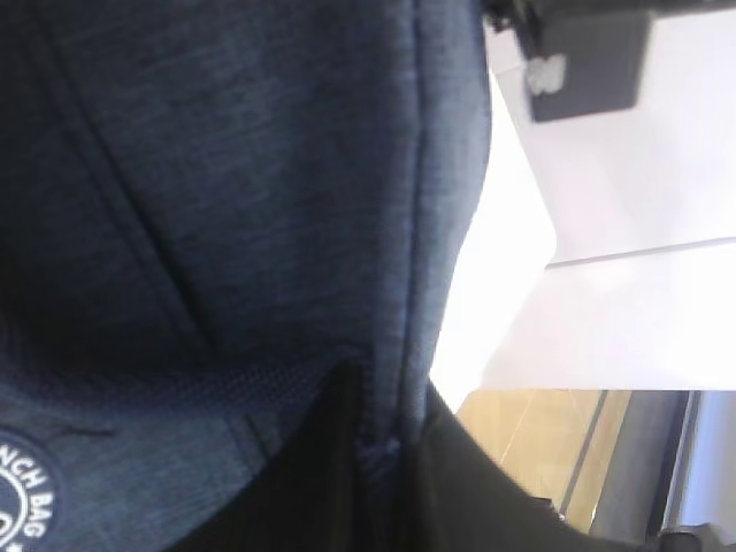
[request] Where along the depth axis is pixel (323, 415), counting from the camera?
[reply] 3.7 inches or so.
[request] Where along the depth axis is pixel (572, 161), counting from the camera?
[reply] 30.2 inches or so.
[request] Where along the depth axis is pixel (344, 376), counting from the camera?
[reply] 4.3 inches or so.
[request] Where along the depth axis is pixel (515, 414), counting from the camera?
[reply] 74.8 inches or so.
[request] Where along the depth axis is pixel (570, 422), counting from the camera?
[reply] 84.0 inches or so.
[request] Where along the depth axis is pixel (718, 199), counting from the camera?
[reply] 28.2 inches or so.
